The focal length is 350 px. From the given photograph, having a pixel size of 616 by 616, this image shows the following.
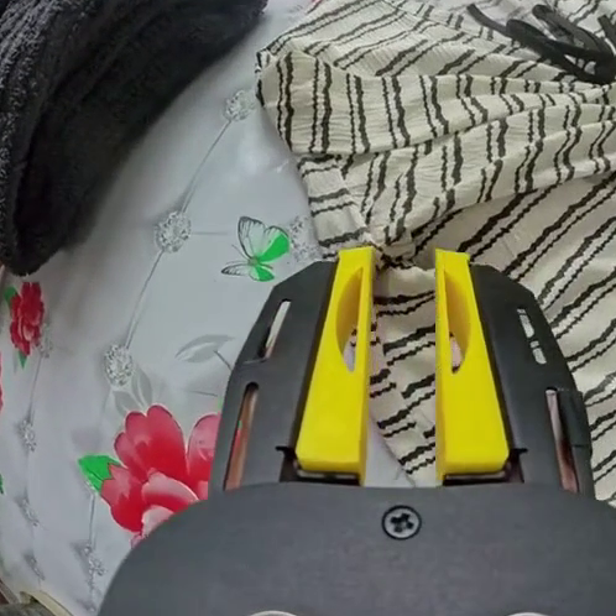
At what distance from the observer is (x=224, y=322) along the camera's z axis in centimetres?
22.0

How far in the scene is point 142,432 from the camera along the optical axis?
9.23 inches

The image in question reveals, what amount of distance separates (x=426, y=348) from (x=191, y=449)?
16.4 cm

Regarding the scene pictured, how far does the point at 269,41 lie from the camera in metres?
0.235

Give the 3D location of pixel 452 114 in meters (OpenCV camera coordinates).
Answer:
(0.085, -0.121, 0.182)

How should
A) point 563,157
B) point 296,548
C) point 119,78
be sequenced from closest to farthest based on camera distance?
point 296,548
point 563,157
point 119,78

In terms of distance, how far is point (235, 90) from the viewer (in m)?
0.237

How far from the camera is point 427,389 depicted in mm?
174

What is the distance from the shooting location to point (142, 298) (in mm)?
241

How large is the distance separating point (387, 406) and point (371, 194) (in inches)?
4.77

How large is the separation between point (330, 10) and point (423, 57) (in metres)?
0.093

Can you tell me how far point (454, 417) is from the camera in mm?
68

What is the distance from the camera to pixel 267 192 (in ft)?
0.720

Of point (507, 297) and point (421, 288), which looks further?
point (421, 288)

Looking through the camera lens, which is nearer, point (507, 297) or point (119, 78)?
point (507, 297)

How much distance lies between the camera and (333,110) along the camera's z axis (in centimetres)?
20.4

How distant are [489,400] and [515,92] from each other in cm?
21.2

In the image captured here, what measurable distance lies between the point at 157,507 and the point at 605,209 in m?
0.365

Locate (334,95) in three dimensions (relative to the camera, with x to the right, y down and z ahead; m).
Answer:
(0.011, -0.138, 0.203)

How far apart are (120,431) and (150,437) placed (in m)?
0.030

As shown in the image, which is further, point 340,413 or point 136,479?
point 136,479

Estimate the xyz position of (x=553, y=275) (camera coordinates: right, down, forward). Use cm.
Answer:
(13.9, -1.6, 16.5)

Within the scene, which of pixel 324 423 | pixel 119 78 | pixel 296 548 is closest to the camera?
pixel 296 548
